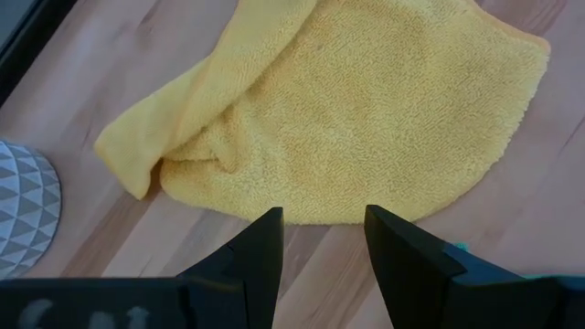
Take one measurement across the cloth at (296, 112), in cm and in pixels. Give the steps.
Real size ≈ 30.1 cm
Edges: (124, 112), (525, 112)
Apparent size = 525 − 124 = 401 px
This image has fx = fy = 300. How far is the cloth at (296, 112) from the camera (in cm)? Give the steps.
Distance = focal length × real size / apparent size = 300 × 30.1 / 401 = 22.5 cm
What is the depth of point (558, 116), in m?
0.183
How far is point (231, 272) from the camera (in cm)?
6.0
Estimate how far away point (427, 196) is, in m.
0.193
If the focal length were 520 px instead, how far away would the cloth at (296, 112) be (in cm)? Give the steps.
Distance = focal length × real size / apparent size = 520 × 30.1 / 401 = 39.0 cm
